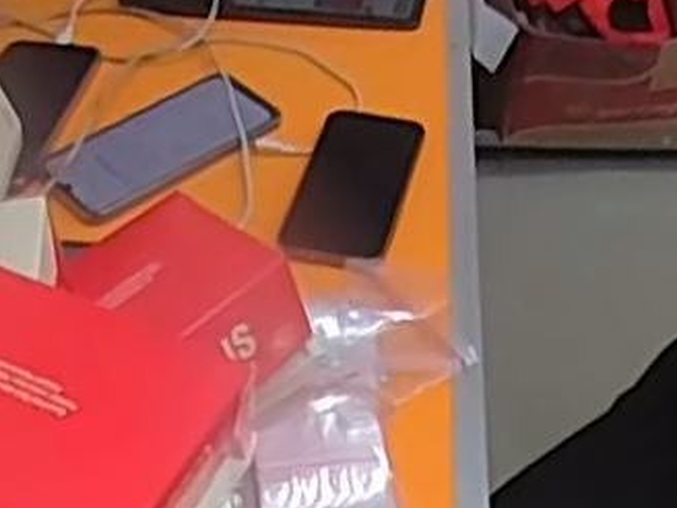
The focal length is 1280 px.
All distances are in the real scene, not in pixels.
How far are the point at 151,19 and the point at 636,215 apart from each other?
1.450 m

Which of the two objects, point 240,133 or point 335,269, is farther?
point 240,133

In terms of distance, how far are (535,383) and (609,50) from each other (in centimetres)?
78.3

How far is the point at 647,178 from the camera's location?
2245 mm

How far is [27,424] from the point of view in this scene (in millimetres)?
482

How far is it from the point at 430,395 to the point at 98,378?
11.25 inches

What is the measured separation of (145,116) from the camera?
0.921 meters

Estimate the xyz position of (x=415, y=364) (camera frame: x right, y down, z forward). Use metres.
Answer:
(0.046, 0.066, 0.761)

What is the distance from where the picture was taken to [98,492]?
1.523ft

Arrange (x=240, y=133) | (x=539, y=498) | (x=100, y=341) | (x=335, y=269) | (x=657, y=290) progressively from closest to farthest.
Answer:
(x=100, y=341) → (x=335, y=269) → (x=240, y=133) → (x=539, y=498) → (x=657, y=290)

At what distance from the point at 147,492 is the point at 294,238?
389 millimetres

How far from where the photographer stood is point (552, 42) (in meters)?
1.877

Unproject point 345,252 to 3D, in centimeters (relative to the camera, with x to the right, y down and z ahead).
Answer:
(0.5, -0.1, 83.3)

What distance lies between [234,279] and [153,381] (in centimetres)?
21.0

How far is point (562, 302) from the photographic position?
93.81 inches

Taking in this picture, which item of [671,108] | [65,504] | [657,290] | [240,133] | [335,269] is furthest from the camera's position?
[657,290]

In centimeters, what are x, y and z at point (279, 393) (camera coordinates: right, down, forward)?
(-3.4, 8.1, 73.8)

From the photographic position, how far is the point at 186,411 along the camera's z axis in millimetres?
492

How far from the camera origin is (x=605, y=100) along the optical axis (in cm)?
196.4

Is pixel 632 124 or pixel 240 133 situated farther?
pixel 632 124

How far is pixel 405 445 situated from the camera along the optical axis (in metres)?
0.713

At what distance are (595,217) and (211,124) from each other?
59.25 inches

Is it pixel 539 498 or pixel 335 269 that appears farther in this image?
pixel 539 498
